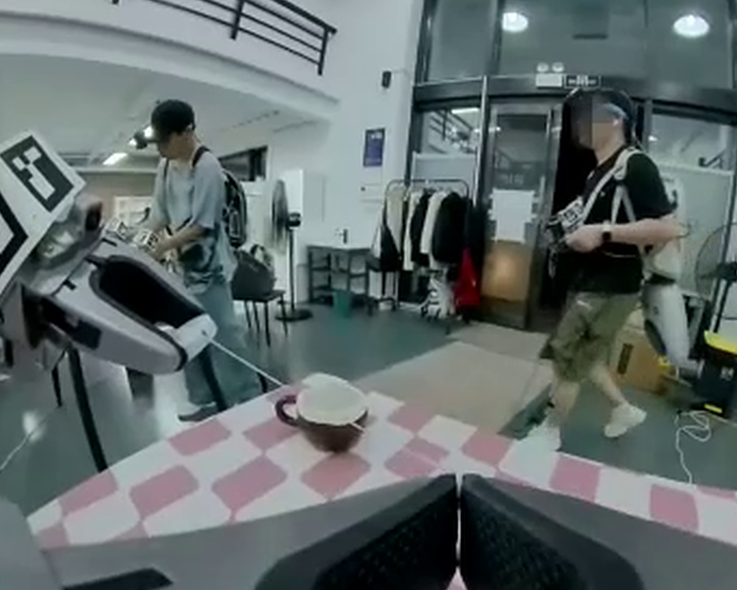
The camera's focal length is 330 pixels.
Query: If I'm looking through this camera, how far away is the person @ (604, 266) in m?
Result: Close to 1.02 metres.
